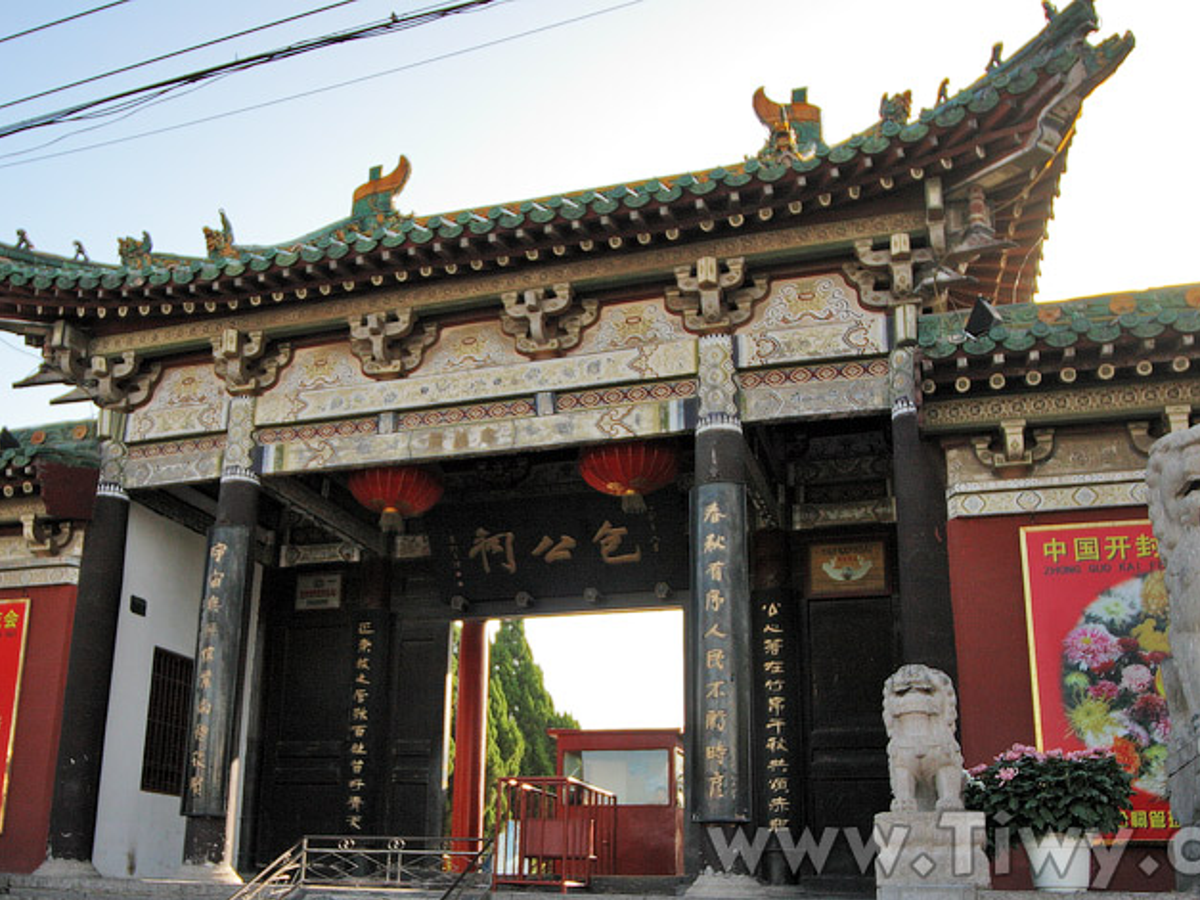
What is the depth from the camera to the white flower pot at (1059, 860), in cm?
527.7
